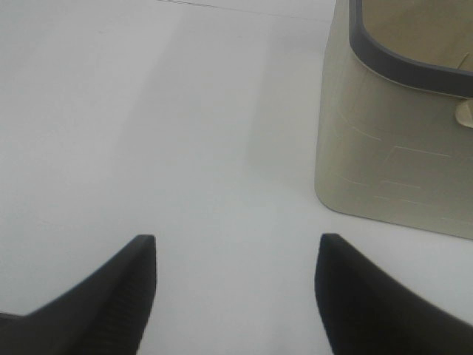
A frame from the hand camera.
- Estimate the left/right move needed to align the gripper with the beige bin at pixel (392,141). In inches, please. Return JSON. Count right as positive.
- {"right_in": 5.1}
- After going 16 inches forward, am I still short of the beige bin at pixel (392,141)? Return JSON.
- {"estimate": false}
